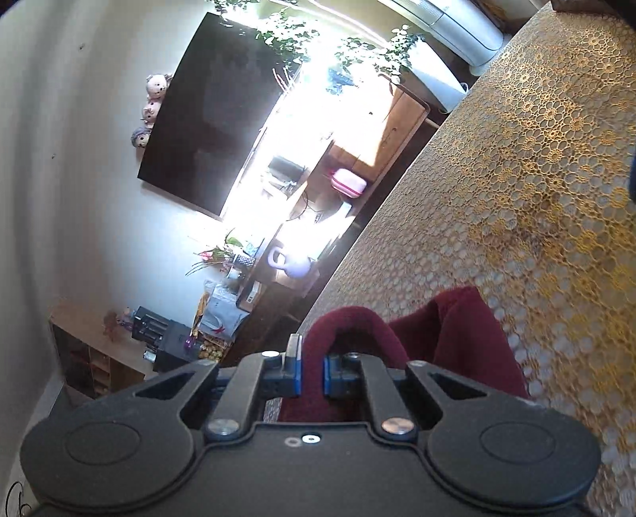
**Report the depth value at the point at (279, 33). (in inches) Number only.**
42.9

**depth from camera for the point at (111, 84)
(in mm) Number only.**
1320

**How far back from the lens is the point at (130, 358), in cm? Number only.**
262.8

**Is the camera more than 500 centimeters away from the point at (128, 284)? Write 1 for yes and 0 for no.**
0

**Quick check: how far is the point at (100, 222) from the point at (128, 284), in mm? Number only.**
630

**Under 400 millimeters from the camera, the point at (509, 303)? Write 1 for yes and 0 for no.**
1

